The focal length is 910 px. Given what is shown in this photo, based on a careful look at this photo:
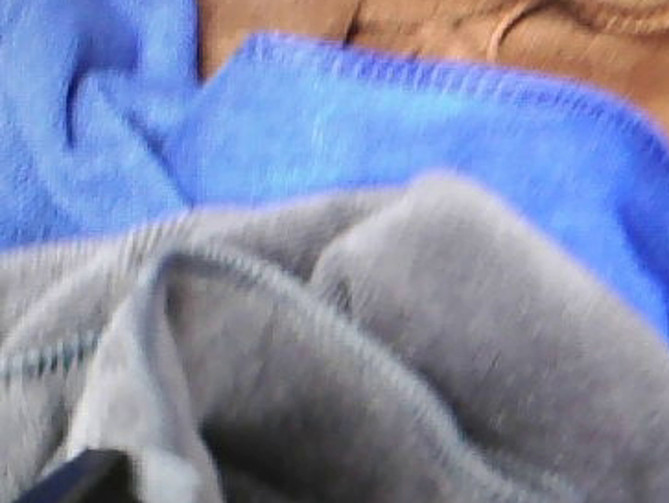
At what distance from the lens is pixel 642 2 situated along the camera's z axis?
0.201 metres

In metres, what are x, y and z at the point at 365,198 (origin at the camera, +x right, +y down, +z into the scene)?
(0.006, -0.010, 0.175)

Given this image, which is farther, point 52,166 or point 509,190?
point 509,190

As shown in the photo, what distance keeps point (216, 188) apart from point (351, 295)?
42mm

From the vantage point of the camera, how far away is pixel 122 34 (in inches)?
7.85

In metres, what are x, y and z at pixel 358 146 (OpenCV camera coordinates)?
(0.005, -0.021, 0.186)

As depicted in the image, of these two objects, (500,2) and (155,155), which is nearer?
(155,155)

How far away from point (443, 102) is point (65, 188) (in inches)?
3.09

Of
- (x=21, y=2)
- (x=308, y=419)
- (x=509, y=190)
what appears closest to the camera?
(x=308, y=419)

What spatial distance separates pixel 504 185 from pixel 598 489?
8.2 centimetres

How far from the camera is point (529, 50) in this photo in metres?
0.213

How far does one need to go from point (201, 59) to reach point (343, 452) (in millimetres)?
105

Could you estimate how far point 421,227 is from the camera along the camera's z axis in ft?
0.531

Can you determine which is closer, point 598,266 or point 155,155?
point 155,155

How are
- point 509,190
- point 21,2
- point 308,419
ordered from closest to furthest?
point 308,419, point 21,2, point 509,190

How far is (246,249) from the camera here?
162 mm

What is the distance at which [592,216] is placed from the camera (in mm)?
211

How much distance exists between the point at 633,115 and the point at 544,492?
0.095 meters

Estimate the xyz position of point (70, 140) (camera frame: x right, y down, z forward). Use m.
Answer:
(-0.051, -0.021, 0.182)

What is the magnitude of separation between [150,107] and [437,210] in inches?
2.63

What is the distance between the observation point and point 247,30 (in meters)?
0.207

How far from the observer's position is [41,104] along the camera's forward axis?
0.179 metres

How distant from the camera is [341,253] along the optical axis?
0.161 m
